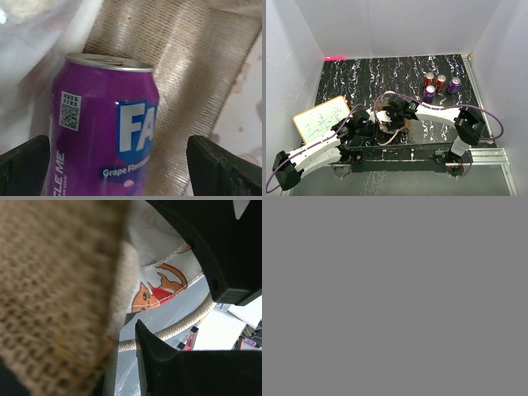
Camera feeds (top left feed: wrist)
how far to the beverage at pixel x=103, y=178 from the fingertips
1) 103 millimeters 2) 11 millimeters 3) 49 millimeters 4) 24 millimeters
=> 4) 24 millimeters
